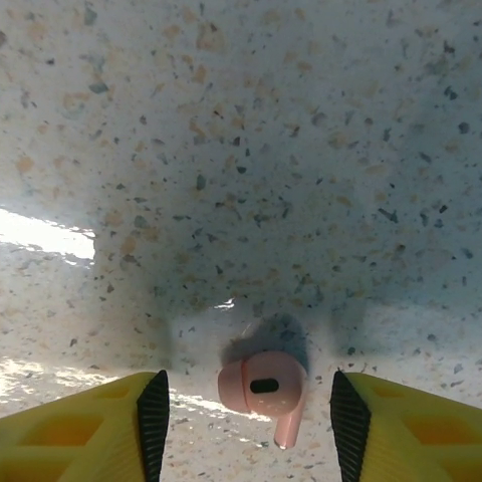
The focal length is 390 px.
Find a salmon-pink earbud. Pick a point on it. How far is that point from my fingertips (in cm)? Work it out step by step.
Where the fingertips would meet: at (249, 391), depth: about 9.3 cm
Salmon-pink earbud: at (265, 384), depth: about 9.1 cm
Ahead = object depth - fingertip depth = 9.1 - 9.3 = -0.2 cm
Right of the fingertips: about 0.4 cm
Down from the fingertips: about -0.2 cm
Straight-line distance = sqrt(ahead^2 + right^2 + down^2) = sqrt((-0.2)^2 + 0.4^2 + (-0.2)^2) = 0.5 cm
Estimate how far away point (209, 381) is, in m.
0.104
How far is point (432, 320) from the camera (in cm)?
9.9
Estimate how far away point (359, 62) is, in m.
0.074
